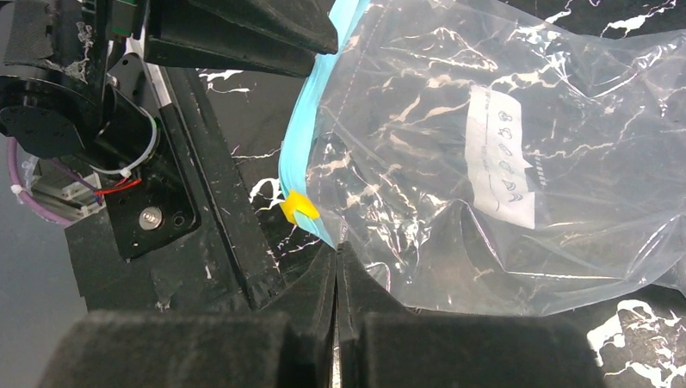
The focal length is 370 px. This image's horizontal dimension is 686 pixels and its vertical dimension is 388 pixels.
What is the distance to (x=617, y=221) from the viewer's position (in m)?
0.259

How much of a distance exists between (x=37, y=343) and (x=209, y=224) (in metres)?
0.162

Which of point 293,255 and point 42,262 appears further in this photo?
point 42,262

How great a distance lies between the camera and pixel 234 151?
0.319m

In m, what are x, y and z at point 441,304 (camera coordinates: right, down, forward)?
(0.069, 0.078, 0.260)

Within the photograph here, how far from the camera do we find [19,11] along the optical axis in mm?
208

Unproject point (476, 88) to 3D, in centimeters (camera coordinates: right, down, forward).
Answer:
(10.9, -8.6, 30.6)

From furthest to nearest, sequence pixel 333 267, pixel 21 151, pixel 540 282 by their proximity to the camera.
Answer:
pixel 21 151 > pixel 540 282 > pixel 333 267

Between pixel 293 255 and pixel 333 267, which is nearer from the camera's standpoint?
pixel 333 267

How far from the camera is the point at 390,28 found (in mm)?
324

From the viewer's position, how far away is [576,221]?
0.262 m

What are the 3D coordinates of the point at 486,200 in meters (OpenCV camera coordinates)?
(0.106, 0.005, 0.274)

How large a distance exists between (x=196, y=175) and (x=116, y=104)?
7.9cm

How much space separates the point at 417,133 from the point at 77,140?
24.1 centimetres

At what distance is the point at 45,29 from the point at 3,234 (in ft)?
0.713

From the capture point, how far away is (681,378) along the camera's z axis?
0.743ft

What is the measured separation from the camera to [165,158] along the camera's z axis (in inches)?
12.62

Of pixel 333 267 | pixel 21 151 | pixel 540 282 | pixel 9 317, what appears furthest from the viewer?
pixel 21 151

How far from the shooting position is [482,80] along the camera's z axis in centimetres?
30.7

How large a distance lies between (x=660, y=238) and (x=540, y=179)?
0.085 meters

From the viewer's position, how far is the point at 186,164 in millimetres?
322

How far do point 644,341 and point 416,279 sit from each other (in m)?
0.148

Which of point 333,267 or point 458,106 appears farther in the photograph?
point 458,106
